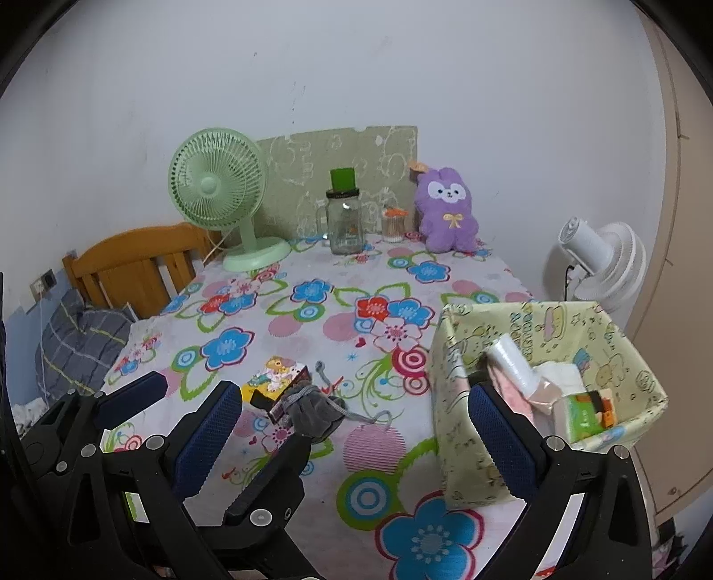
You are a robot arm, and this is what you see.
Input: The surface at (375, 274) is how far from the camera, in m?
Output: It's about 0.508 metres away.
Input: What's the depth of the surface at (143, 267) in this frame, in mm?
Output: 744 millimetres, roughly.
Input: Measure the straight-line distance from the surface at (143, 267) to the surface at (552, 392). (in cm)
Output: Around 109.1 centimetres.
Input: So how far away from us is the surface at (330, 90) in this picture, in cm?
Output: I'd say 51.2 centimetres.
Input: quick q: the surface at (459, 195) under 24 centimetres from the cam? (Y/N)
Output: N
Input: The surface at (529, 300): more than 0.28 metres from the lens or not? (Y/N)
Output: Y
